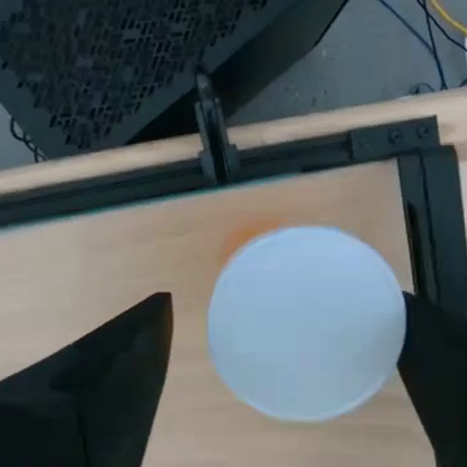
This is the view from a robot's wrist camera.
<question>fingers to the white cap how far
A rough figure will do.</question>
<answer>I estimate 2cm.</answer>
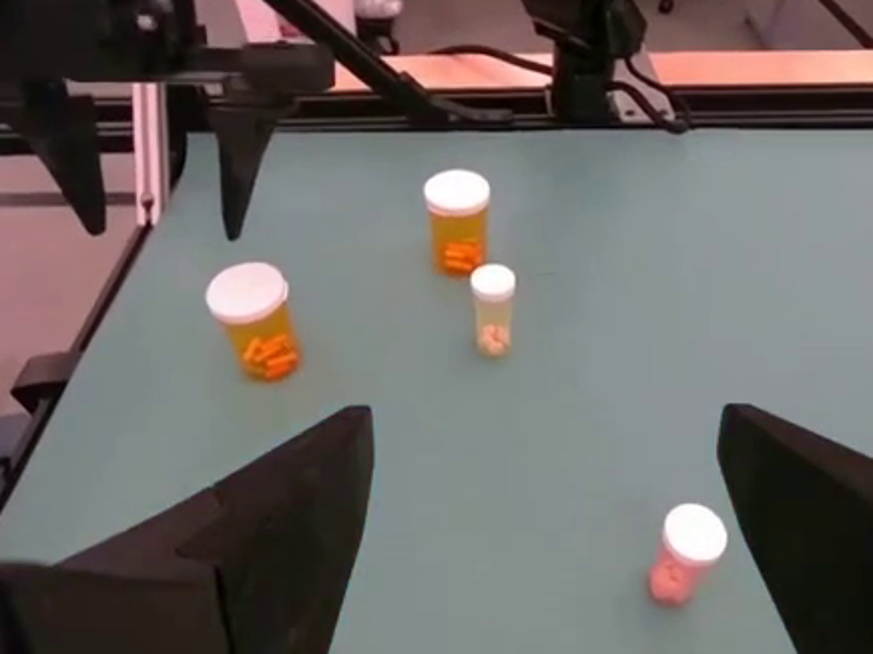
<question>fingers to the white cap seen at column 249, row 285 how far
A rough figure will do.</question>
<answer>I estimate 31cm.</answer>
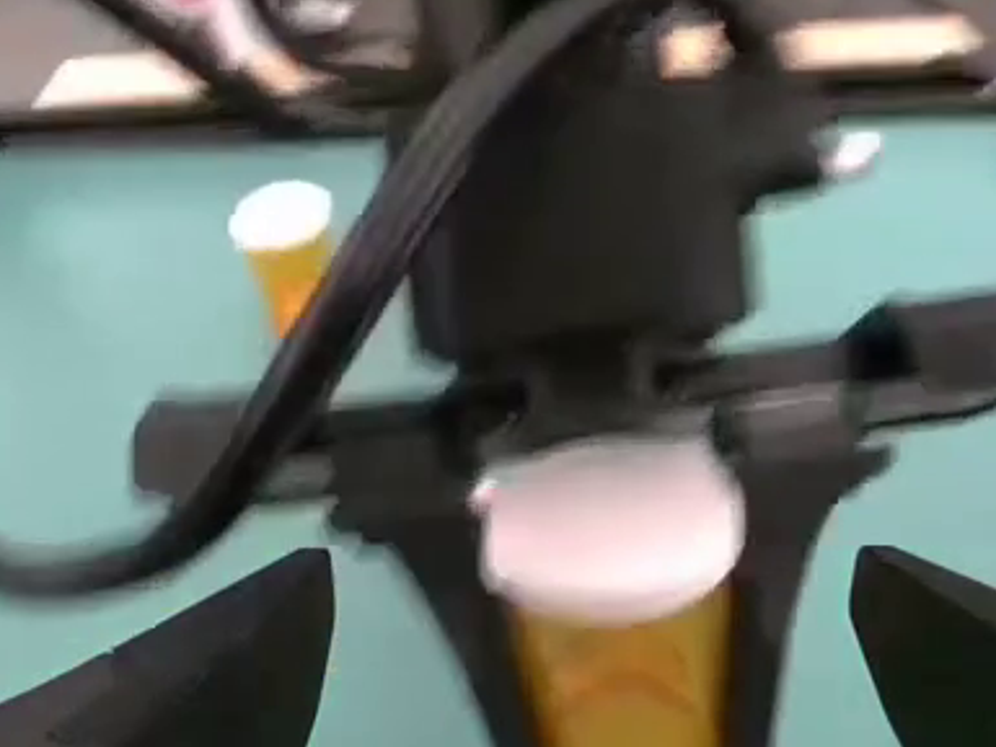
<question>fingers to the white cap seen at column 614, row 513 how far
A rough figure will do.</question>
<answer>I estimate 3cm.</answer>
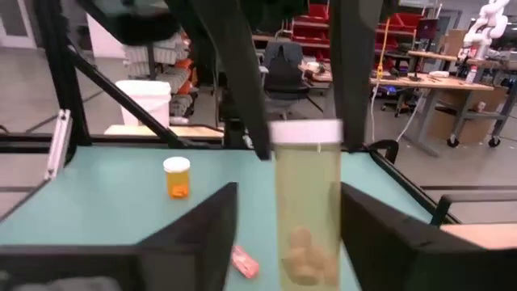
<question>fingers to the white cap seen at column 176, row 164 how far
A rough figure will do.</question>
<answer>I estimate 40cm.</answer>
